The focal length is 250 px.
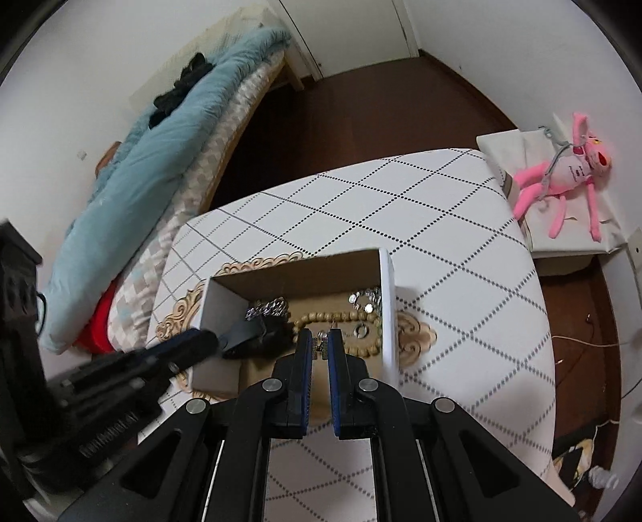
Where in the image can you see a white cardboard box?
(387, 305)

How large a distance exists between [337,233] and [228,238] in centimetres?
18.1

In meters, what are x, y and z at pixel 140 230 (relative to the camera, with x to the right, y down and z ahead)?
(-0.397, -0.094, 0.439)

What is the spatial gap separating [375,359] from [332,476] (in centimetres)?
12.3

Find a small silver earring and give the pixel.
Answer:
[321, 341]

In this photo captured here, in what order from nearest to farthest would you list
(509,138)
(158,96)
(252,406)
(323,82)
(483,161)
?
(252,406) → (483,161) → (509,138) → (158,96) → (323,82)

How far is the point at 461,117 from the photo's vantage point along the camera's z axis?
2.906 feet

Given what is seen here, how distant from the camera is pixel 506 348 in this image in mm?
164

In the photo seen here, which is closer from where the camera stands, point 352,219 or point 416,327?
point 416,327

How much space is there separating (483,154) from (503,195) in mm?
81

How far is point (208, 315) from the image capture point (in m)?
0.23

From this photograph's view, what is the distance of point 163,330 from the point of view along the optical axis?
344mm

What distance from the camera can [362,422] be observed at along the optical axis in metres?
0.06

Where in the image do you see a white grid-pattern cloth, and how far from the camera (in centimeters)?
(441, 241), 23.3 centimeters

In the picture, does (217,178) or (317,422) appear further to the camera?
(217,178)

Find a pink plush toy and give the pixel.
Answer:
[561, 172]

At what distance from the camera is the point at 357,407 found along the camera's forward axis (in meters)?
0.07

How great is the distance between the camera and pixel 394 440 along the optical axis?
0.05m

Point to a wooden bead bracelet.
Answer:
[333, 319]

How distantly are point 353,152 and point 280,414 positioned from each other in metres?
1.14

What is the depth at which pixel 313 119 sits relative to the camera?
4.296ft

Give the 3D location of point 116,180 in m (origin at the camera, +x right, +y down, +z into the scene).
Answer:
(-0.484, -0.220, 0.410)
